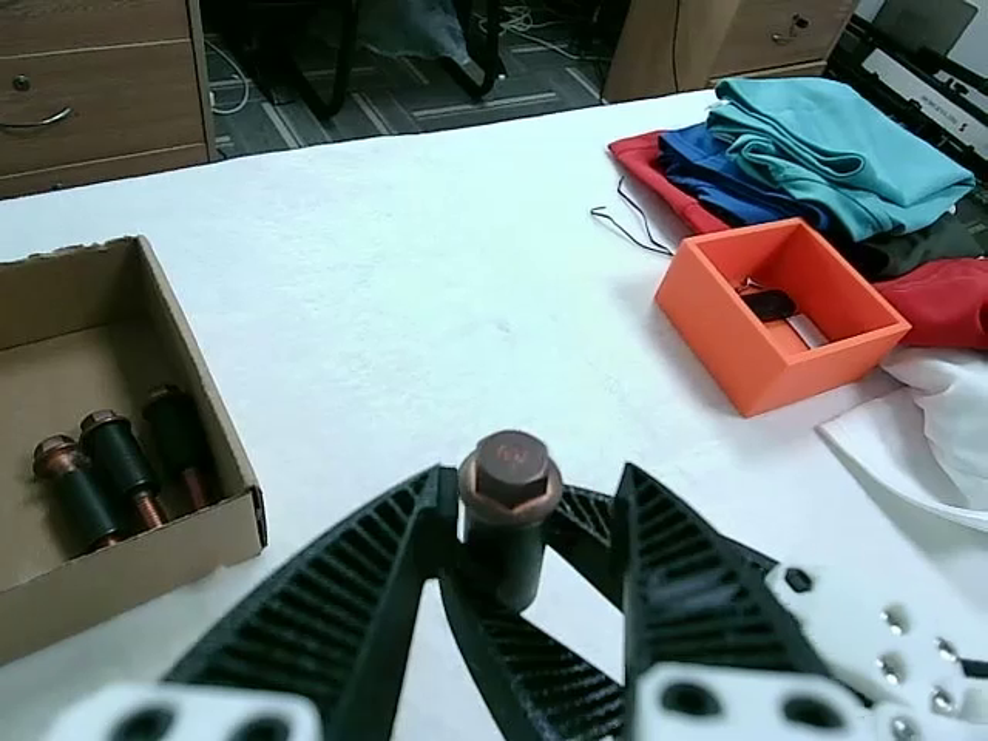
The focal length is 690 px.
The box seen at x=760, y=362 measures 126 millimeters across.
